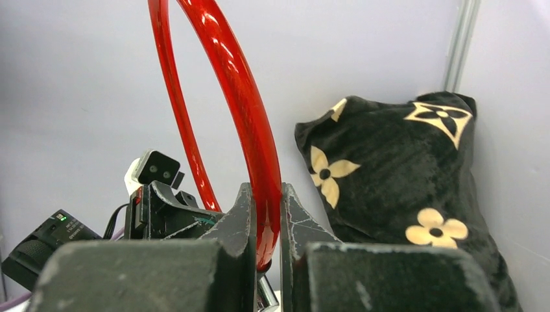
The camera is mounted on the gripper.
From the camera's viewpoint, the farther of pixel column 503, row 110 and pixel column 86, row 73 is pixel column 503, row 110.
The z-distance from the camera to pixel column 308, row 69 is 25.2 inches.
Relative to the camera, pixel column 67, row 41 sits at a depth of 20.1 inches.
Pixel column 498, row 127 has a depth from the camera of 24.8 inches.
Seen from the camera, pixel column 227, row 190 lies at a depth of 26.1 inches.
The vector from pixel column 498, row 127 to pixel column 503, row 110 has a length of 1.4 inches.
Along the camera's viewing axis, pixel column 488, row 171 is 25.5 inches out.
